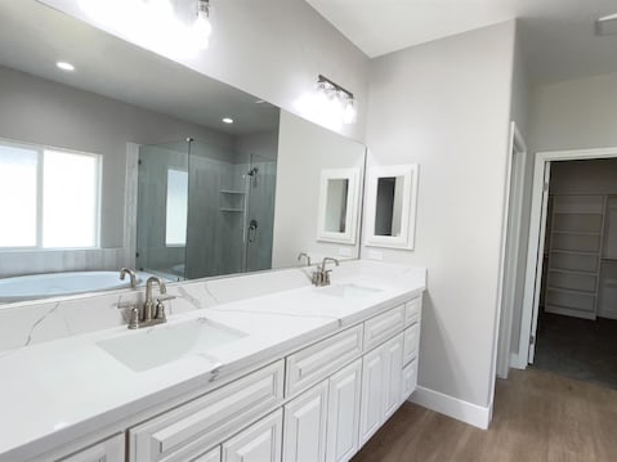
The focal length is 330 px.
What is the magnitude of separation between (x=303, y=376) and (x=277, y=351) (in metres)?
0.22

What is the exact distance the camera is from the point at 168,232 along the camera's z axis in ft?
5.09

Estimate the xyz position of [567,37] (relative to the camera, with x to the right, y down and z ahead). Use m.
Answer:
(1.84, -1.37, 2.40)

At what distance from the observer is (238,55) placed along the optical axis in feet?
5.52

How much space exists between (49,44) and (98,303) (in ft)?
2.98

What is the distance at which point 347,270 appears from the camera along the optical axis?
2.64 m

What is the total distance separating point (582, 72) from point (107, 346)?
3926 mm

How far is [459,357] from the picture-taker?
2350 millimetres

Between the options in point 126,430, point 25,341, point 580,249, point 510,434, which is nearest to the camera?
point 126,430

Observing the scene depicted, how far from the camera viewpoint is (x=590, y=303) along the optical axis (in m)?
5.04

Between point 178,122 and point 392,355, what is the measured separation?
1.76 metres

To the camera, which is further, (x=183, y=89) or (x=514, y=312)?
(x=514, y=312)

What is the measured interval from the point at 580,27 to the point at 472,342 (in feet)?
7.39

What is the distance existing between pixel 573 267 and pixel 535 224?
9.72 feet

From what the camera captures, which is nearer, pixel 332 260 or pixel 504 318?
pixel 332 260

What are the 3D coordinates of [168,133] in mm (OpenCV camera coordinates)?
(-650, -452, 1522)

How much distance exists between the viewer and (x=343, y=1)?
81.9 inches

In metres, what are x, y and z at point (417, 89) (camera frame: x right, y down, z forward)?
(0.83, -1.07, 2.53)

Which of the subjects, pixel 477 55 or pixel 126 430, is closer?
pixel 126 430

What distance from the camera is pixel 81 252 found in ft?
4.09

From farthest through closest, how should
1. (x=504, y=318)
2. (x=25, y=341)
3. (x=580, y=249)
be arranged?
(x=580, y=249) > (x=504, y=318) > (x=25, y=341)

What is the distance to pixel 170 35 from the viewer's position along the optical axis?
4.57 ft

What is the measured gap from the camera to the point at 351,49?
2533 millimetres
